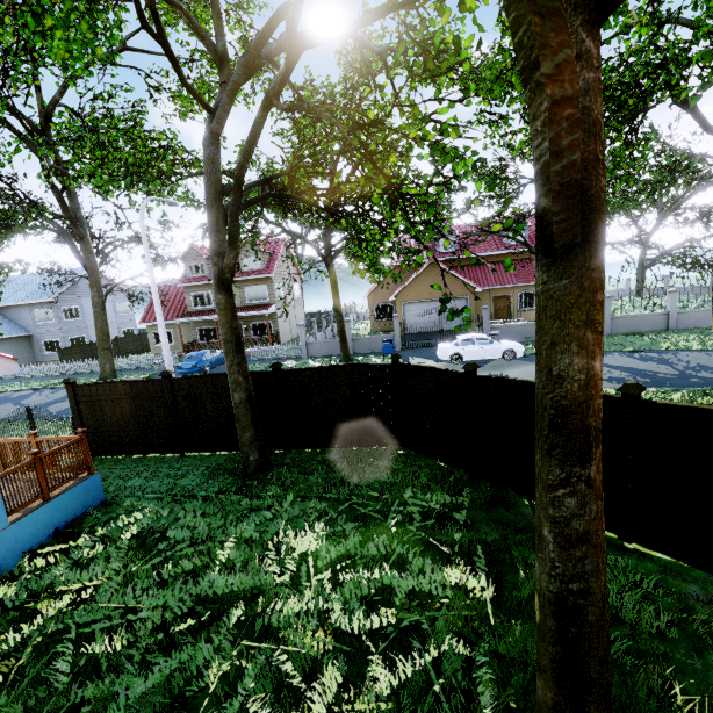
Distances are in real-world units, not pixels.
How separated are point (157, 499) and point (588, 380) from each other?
928cm

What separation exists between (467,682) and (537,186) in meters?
5.27

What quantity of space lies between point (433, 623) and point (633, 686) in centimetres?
216

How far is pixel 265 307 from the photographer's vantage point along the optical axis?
30.1m

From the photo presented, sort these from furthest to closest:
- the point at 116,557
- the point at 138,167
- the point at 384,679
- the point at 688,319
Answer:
1. the point at 688,319
2. the point at 138,167
3. the point at 116,557
4. the point at 384,679

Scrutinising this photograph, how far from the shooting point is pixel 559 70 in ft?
6.75

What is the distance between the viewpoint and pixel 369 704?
152 inches

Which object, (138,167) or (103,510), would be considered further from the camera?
(138,167)

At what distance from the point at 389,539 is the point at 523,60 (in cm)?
671

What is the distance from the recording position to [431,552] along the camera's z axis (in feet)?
20.5

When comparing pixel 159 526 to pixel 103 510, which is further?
pixel 103 510

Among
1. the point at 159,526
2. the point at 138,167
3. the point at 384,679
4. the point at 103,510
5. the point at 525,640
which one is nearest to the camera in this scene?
the point at 384,679

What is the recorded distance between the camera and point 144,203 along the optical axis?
1392 centimetres

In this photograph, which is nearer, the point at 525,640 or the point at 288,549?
the point at 525,640

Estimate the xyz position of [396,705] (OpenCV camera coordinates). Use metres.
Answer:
(0.43, 3.78, 4.02)

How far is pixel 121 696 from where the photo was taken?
13.7ft

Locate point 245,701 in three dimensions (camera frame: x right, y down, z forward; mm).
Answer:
(-1200, 3733, 4004)

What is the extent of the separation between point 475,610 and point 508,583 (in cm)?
107

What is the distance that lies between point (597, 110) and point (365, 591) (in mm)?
5974

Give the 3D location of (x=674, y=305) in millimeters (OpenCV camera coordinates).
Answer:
(19523, -3089, 22935)

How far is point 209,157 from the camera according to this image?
8.53 meters

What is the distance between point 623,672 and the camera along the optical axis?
13.8 feet

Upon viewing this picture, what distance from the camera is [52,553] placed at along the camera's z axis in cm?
687
